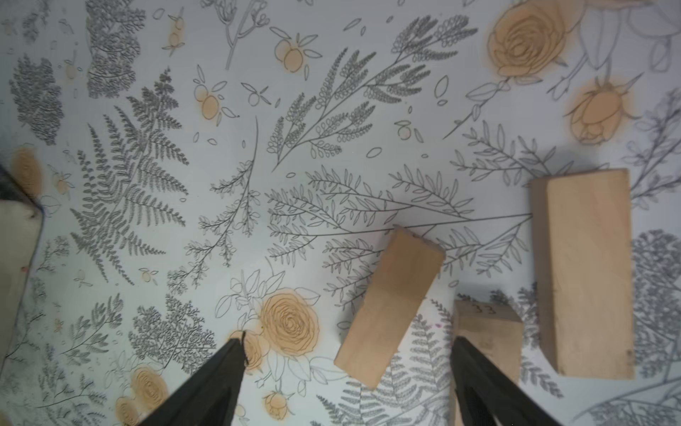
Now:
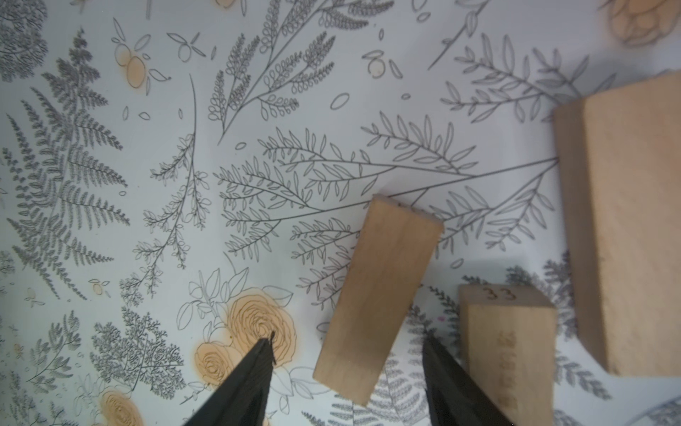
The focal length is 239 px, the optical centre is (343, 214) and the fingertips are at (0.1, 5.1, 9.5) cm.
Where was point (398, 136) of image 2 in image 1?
[416, 184]
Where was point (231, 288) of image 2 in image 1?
[268, 286]
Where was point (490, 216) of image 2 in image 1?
[480, 250]
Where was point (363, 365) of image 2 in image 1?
[375, 358]
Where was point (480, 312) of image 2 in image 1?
[468, 322]
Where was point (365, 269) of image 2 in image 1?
[384, 282]
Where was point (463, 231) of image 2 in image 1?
[460, 259]
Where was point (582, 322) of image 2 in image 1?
[543, 336]
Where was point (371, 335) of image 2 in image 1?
[384, 334]
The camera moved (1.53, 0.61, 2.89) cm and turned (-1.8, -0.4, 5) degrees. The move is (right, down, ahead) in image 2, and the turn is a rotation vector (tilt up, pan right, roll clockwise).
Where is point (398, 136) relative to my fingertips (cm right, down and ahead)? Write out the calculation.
Match in image 1: (416, 184)
Lens distortion: small, but non-square pixels can throw off triangulation
Estimated depth ≈ 8.9 cm
Right of the camera ≈ 2.0 cm
Down from the camera ≈ -2.7 cm
Offset = (right, down, depth) − fingertips = (2.0, -2.7, 8.9) − (0.1, 5.1, 9.5) = (1.9, -7.8, -0.6) cm
If I closed now, would that point be between the fingertips? no
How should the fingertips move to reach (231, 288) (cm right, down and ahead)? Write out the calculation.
Match in image 1: (268, 286)
Lens distortion: small
Corrected for the turn = (268, 286) rotated by (1.8, 0.4, -5) degrees = (277, 284)
Shift in x = 277 − 231 = 46 px
Pixels from centre = 277 − 343 = -66 px
Depth = (focal length × move right − pixels from centre × move ahead) ÷ shift = (239 × 1.53 − (-66) × 2.89) ÷ 46 = (365.67 − (-190.74)) ÷ 46 = 556.41 ÷ 46 = 12.1 cm
Right of the camera ≈ -5.7 cm
Down from the camera ≈ 3.5 cm
Offset = (right, down, depth) − fingertips = (-5.7, 3.5, 12.1) − (0.1, 5.1, 9.5) = (-5.8, -1.6, 2.6) cm
If I closed now, would that point be between the fingertips? no
